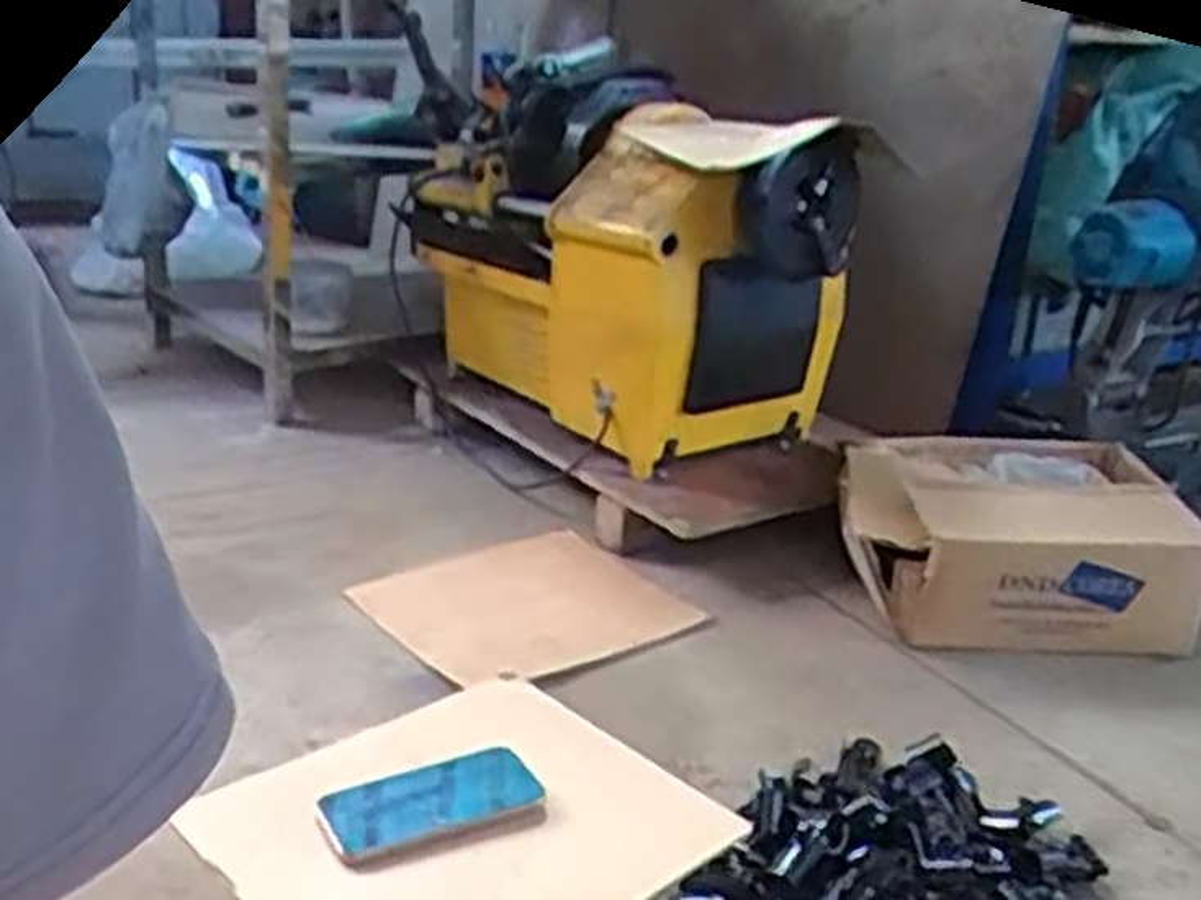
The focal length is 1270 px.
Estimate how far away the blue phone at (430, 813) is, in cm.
88.1
